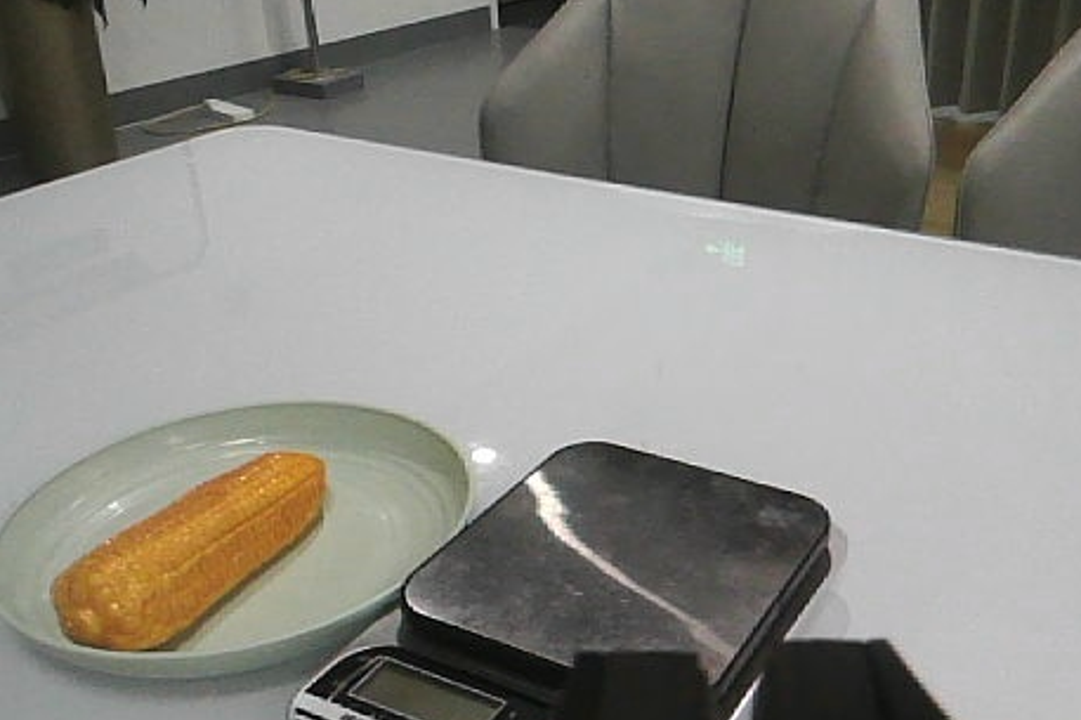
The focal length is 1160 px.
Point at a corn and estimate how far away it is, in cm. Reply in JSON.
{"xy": [156, 574], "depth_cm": 44.7}
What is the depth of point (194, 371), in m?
0.69
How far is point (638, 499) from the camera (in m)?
0.50
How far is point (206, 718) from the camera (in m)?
0.44
